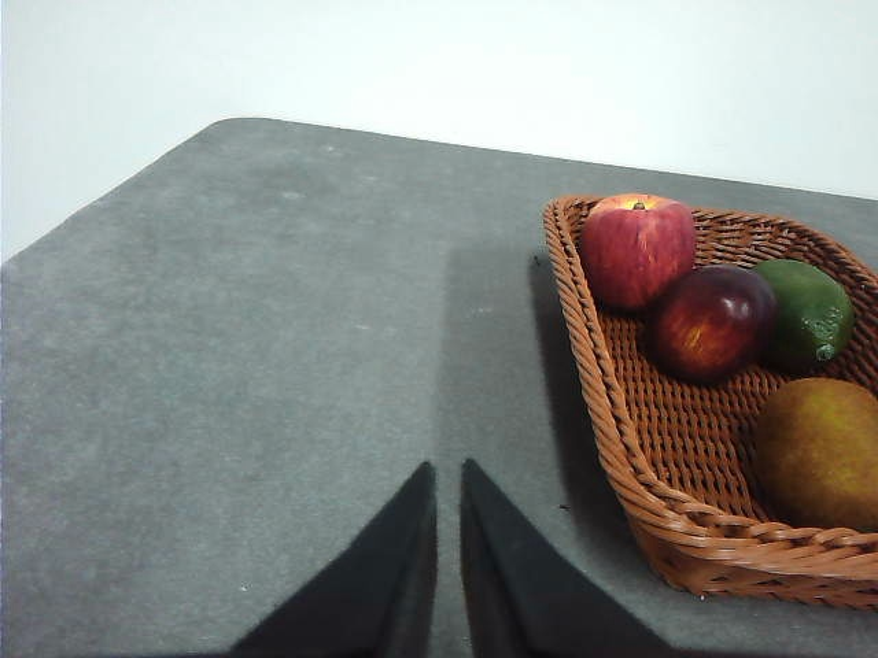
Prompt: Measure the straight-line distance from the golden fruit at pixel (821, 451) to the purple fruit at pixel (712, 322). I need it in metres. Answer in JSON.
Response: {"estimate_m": 0.088}

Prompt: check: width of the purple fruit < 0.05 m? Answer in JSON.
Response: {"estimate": false}

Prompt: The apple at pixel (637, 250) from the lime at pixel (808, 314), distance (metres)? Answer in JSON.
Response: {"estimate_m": 0.096}

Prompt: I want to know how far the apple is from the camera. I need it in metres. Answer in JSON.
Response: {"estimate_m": 0.361}

